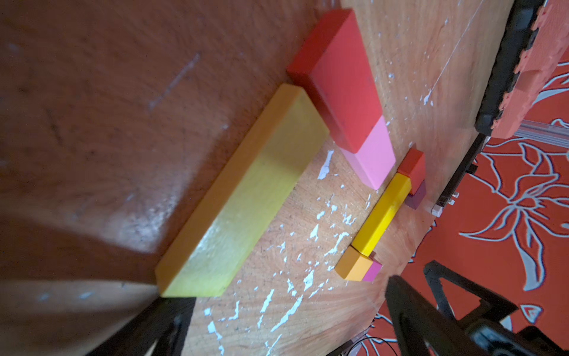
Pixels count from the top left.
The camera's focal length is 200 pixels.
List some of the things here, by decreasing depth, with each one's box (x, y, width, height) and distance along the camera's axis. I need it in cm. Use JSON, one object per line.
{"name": "purple block", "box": [405, 180, 21, 30], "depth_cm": 26.9}
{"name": "purple block", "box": [362, 259, 21, 23], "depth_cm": 26.8}
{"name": "orange block", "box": [397, 148, 29, 48], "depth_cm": 21.1}
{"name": "yellow rectangular block", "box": [352, 173, 59, 83], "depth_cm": 20.9}
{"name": "yellow rectangular block", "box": [334, 246, 39, 35], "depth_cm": 20.5}
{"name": "pink block", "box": [340, 115, 56, 75], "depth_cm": 13.7}
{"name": "red block", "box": [287, 9, 95, 144], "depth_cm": 8.1}
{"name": "yellow rectangular block", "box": [155, 84, 174, 213], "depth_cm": 7.7}

